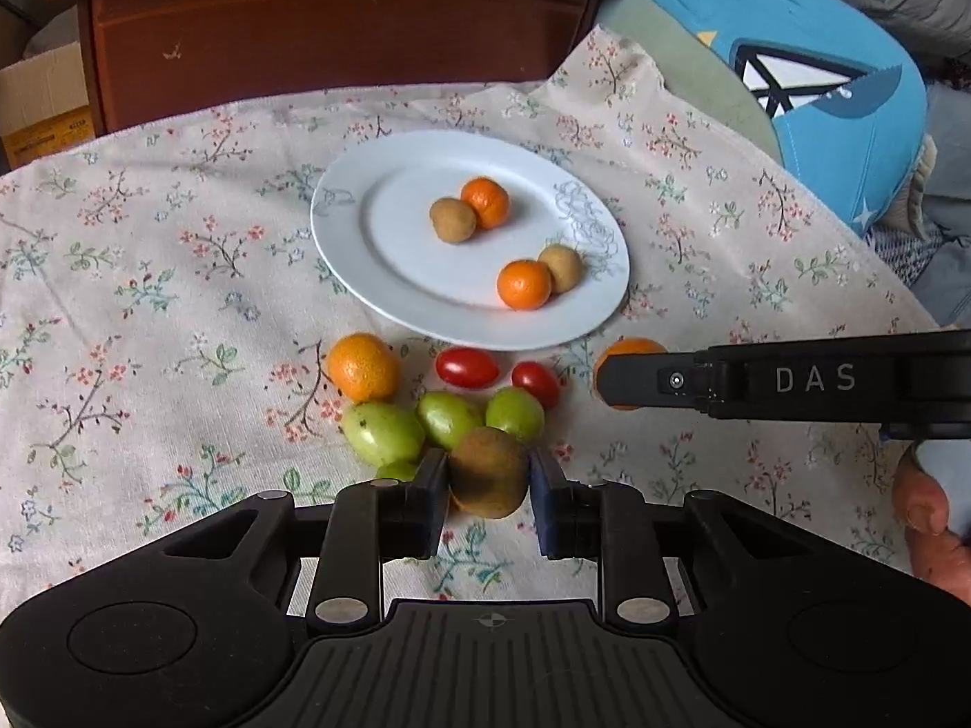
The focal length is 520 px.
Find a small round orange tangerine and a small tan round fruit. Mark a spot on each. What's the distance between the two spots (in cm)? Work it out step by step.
Small round orange tangerine: pixel (525, 285), depth: about 27.2 cm
Small tan round fruit: pixel (452, 216), depth: about 29.6 cm
Difference in the image plane: about 6.0 cm
Depth difference = 29.6 - 27.2 = 2.4 cm
Straight-line distance = sqrt(difference in the image plane^2 + depth difference^2) = sqrt(6.0^2 + 2.4^2) = 6.5 cm
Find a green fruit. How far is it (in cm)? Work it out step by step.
Position in the image: (444, 415)
Opposite edges: (426, 431), (466, 399)
Span in the image = sqrt((466 - 426)^2 + (431 - 399)^2) = 51 px
True span: about 2.2 cm
Depth = focal length * true span / span in the image = 520 * 2.2 / 51 = 22.4 cm
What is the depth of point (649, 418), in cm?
26.7
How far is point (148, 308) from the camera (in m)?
0.232
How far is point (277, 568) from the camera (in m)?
0.078
